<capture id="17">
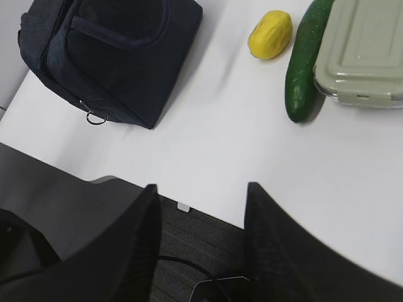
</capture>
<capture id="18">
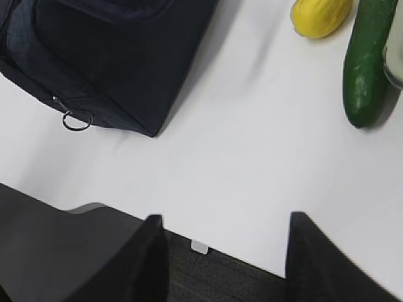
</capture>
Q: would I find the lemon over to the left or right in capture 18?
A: right
